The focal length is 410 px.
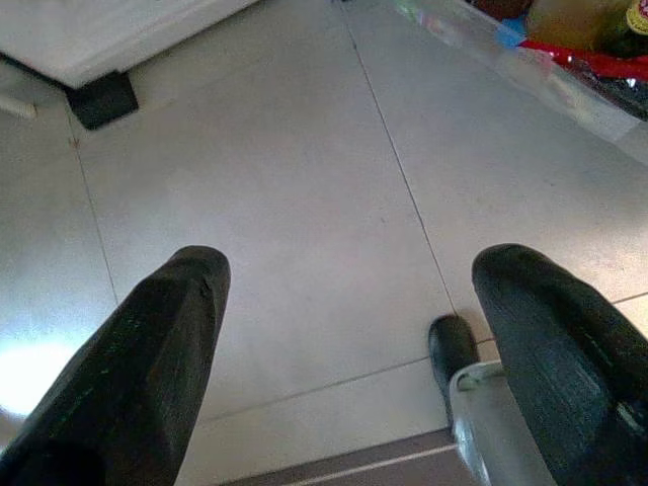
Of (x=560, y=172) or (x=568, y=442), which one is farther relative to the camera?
(x=560, y=172)

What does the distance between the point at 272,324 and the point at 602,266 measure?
0.488 m

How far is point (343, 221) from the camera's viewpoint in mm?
648

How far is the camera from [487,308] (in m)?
0.101

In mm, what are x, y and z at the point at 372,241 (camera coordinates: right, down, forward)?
(69, 0, 637)

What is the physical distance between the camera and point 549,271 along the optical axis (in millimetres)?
80

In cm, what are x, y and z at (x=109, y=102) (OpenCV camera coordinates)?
(-36.5, -23.3, 68.9)

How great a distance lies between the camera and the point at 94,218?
0.739 metres

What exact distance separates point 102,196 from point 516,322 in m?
0.796

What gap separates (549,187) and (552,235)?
67 mm

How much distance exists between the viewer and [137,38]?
62.8 cm

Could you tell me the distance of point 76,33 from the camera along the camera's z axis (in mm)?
644

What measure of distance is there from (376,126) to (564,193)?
0.287 meters

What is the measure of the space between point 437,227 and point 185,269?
22.35 inches

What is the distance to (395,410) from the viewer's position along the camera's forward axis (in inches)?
24.98

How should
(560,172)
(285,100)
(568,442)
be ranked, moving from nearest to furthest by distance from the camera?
(568,442) → (560,172) → (285,100)

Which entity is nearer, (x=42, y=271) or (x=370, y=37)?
(x=370, y=37)

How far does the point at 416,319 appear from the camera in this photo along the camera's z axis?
24.30 inches

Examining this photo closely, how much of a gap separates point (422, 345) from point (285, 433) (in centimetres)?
26.9

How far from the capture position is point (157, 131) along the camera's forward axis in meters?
0.719

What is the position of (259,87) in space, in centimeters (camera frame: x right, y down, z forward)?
(-11.2, -25.4, 68.2)

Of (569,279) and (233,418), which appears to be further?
(233,418)

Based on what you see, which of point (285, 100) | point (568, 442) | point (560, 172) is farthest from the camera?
point (285, 100)
